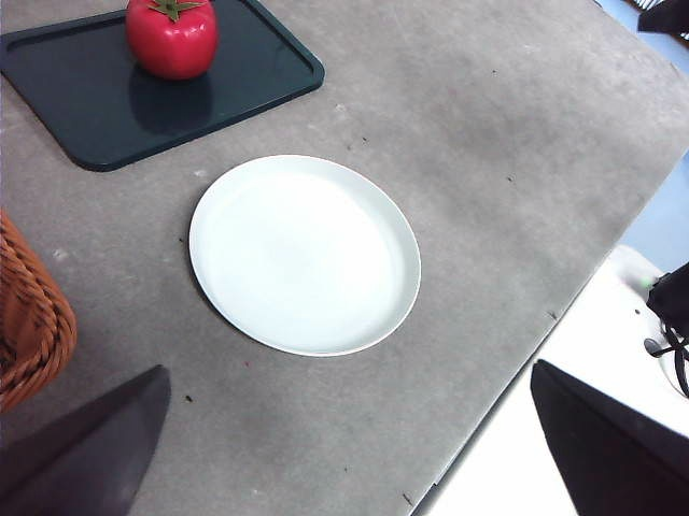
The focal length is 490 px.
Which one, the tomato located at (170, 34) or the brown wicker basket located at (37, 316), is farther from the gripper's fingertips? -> The tomato.
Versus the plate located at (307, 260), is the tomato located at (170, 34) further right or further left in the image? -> Left.
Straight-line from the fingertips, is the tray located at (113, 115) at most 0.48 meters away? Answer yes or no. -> Yes.
